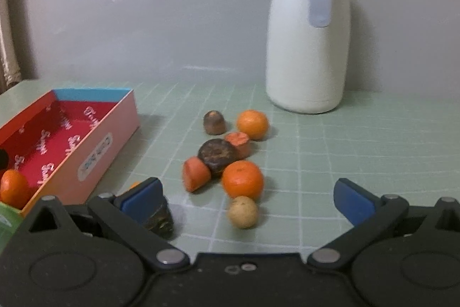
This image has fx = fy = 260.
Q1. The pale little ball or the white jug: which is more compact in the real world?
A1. pale little ball

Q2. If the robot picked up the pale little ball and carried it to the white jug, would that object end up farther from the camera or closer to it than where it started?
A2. farther

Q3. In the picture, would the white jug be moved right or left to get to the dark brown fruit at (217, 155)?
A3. left

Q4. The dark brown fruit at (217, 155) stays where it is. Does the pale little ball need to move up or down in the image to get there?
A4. up

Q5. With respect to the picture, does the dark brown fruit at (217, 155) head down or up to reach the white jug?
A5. up

